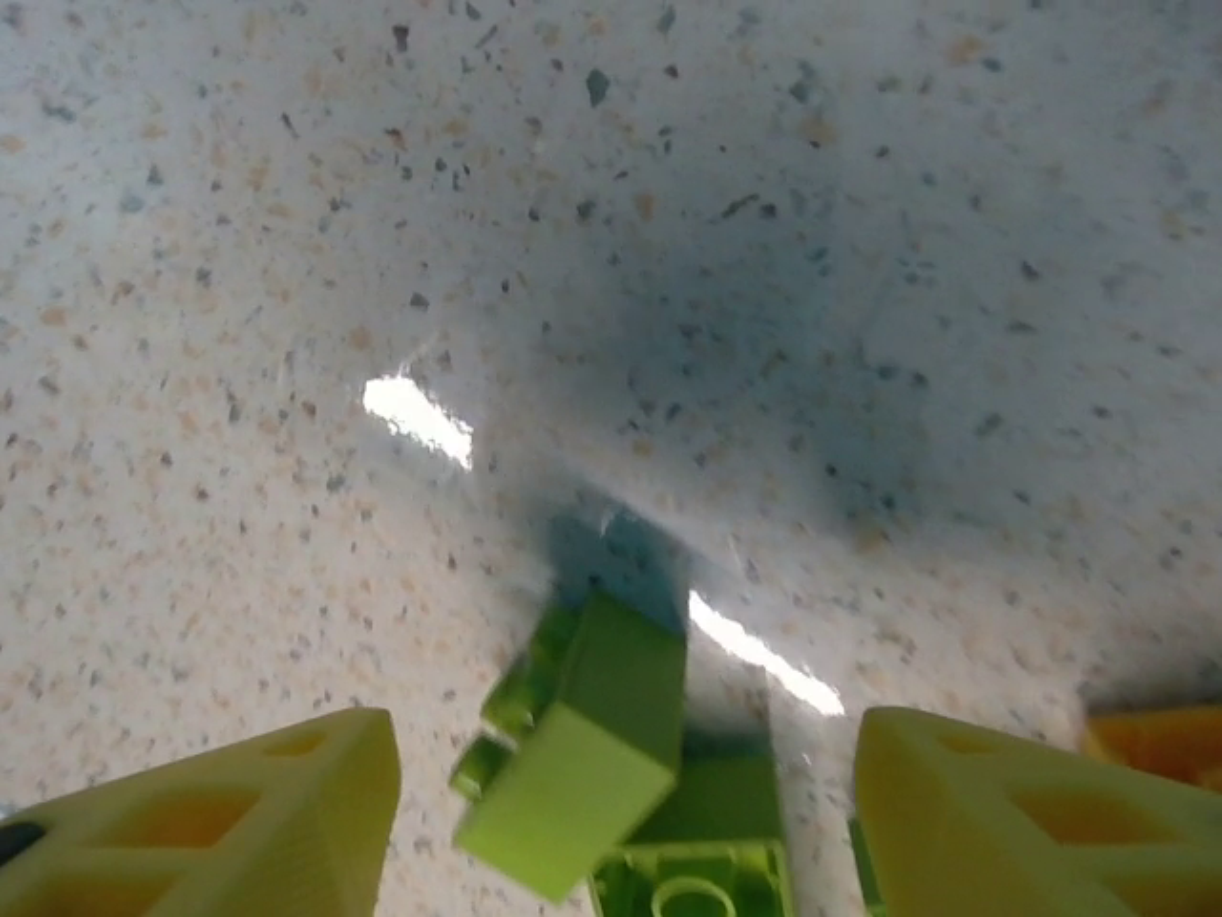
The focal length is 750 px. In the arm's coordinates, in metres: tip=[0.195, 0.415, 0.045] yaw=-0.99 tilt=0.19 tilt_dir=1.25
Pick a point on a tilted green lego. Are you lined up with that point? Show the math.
Tilted green lego: pixel (585, 757)
Going straight down, the gripper lands at: (632, 698)
Error right in the image ~ -0.006 m
Error up in the image ~ -0.006 m
Image right, in the arm's axes = (cos(yaw), sin(yaw)) = (cos(-0.99), sin(-0.99)) = (0.549, -0.836)
Image up, in the arm's axes = (-sin(yaw), cos(yaw)) = (0.836, 0.549)
Move = error right * image right + error up * image up = -0.006 * (0.549, -0.836) + (-0.006) * (0.836, 0.549) = (-0.008, 0.002) m
Target = tip + move = (0.195, 0.415) + (-0.008, 0.002) = (0.187, 0.417) m
Length of the move = sqrt((-0.008)**2 + 0.002**2) = 0.008 m
Lined up (within 0.02 m)? 0.008 < 0.02, so yes
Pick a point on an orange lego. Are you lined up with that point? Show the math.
Orange lego: pixel (1156, 734)
Going straight down, the gripper lands at: (632, 698)
Error right in the image ~ 0.079 m
Error up in the image ~ -0.015 m
Image right, in the arm's axes = (cos(yaw), sin(yaw)) = (cos(-0.99), sin(-0.99)) = (0.549, -0.836)
Image up, in the arm's axes = (-sin(yaw), cos(yaw)) = (0.836, 0.549)
Move = error right * image right + error up * image up = 0.079 * (0.549, -0.836) + (-0.015) * (0.836, 0.549) = (0.031, -0.074) m
Target = tip + move = (0.195, 0.415) + (0.031, -0.074) = (0.226, 0.341) m
Length of the move = sqrt(0.031**2 + (-0.074)**2) = 0.080 m
Lined up (within 0.02 m)? 0.080 >= 0.02, so no
